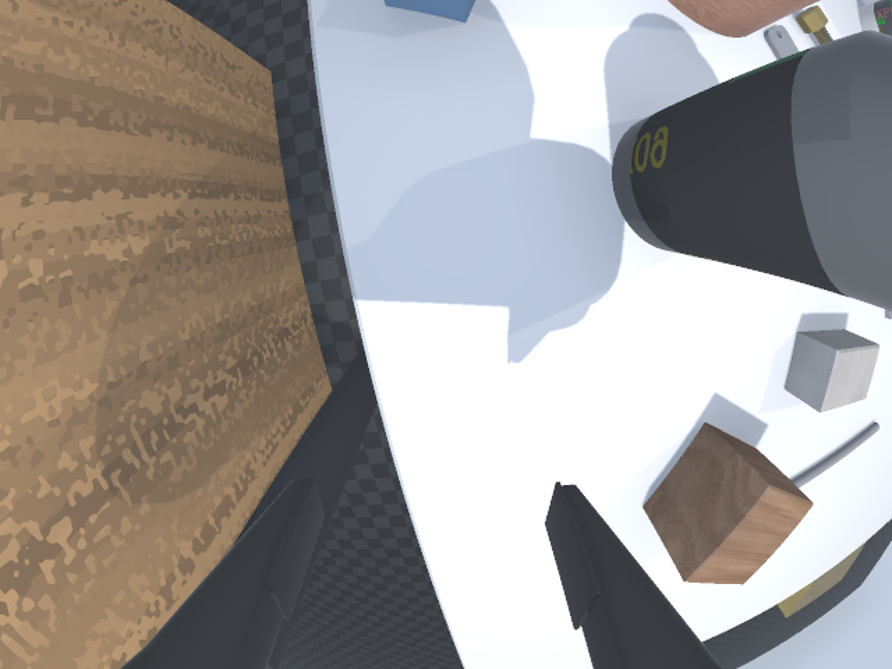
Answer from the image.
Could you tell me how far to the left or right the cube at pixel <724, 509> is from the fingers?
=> 11.3 cm right
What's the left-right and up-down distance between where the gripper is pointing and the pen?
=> 26.7 cm right and 6.3 cm down
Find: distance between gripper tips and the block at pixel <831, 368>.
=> Roughly 17.8 cm
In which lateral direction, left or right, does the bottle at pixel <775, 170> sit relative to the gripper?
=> Right
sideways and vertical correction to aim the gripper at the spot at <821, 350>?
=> 17.5 cm right and 2.0 cm up
